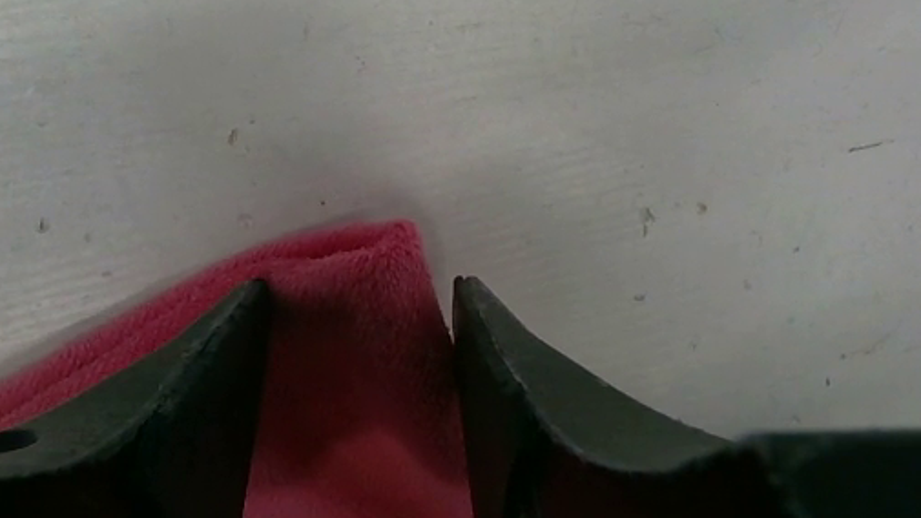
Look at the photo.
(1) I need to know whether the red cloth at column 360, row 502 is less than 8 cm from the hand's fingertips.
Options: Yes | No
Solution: Yes
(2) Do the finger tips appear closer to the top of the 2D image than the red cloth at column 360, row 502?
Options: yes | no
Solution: yes
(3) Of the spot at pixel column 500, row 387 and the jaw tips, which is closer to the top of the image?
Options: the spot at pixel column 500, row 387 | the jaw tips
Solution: the jaw tips
